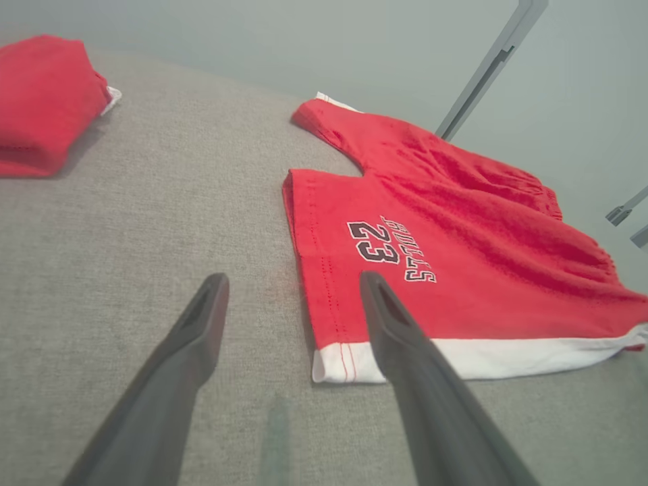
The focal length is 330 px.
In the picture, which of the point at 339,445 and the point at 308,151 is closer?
the point at 339,445

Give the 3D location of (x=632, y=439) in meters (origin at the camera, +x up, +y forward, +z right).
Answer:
(-0.145, 0.251, 0.228)

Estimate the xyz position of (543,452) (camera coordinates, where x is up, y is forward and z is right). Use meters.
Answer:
(-0.125, 0.205, 0.130)

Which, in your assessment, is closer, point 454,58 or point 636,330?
point 636,330

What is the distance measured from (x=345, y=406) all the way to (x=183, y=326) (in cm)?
11.5

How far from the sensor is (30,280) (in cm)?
13.6

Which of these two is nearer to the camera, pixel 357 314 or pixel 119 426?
pixel 119 426

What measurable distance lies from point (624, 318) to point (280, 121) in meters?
0.334

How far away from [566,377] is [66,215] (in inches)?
13.36

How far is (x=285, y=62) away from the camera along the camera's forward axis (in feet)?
2.088

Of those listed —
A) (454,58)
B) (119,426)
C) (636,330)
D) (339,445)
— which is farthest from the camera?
(454,58)

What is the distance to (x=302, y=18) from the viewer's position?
0.586 meters

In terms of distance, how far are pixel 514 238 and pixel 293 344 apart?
0.233m

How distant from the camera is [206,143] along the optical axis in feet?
0.804

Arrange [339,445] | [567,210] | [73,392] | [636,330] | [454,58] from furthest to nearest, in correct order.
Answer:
[454,58] > [567,210] > [636,330] > [339,445] > [73,392]

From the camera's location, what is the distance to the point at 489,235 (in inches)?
11.46

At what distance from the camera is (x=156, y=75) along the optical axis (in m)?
0.295

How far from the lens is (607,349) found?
0.262 meters

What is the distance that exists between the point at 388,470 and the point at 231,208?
164 mm

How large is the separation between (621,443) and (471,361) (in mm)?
144

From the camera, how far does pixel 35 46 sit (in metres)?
0.168

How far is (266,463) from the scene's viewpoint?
13.8 centimetres

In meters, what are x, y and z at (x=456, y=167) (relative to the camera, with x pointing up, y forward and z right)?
(0.084, 0.374, 0.145)
